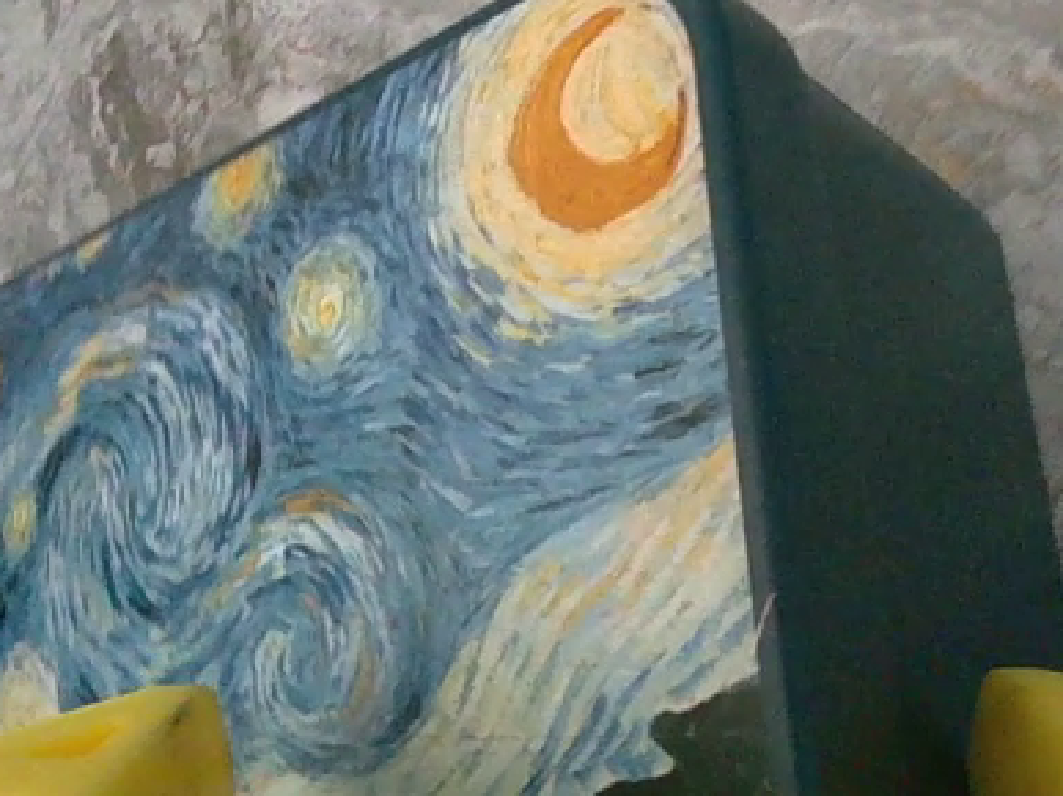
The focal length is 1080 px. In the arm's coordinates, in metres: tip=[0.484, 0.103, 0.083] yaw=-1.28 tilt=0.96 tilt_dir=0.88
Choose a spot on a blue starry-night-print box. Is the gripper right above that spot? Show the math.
Blue starry-night-print box: pixel (545, 426)
Where the gripper would land: (600, 730)
Offset right in the picture ≈ 0.002 m
Offset up in the picture ≈ 0.025 m
Picture right, in the arm's axes = (cos(yaw), sin(yaw)) = (cos(-1.28), sin(-1.28)) = (0.287, -0.958)
Picture up, in the arm's axes = (-sin(yaw), cos(yaw)) = (0.958, 0.287)
Move = offset right * picture right + offset up * picture up = 0.002 * (0.287, -0.958) + 0.025 * (0.958, 0.287) = (0.025, 0.005) m
Target = tip + move = (0.484, 0.103) + (0.025, 0.005) = (0.509, 0.108) m
Distance to move = sqrt(0.025^2 + 0.005^2) = 0.025 m
Lined up (within 0.02 m)? 0.025 >= 0.02, so no
